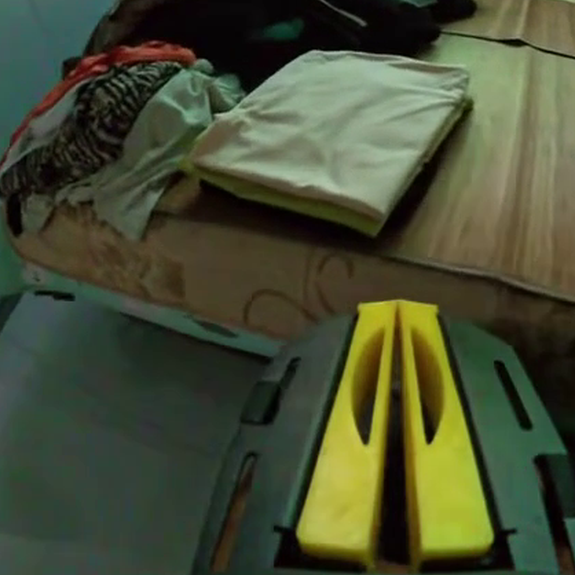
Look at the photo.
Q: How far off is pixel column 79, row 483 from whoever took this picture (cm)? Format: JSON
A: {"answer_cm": 131.2}
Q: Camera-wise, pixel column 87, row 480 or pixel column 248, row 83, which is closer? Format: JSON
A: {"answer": "pixel column 248, row 83"}
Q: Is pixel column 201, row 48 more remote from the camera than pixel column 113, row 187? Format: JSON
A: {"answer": true}
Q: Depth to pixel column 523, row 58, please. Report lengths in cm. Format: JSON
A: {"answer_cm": 86.3}
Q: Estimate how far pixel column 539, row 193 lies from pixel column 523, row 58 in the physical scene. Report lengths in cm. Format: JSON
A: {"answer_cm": 62.3}
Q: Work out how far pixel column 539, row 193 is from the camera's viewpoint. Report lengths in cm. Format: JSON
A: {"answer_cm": 55.9}
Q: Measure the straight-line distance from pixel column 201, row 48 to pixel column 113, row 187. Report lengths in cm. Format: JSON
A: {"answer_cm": 45.0}
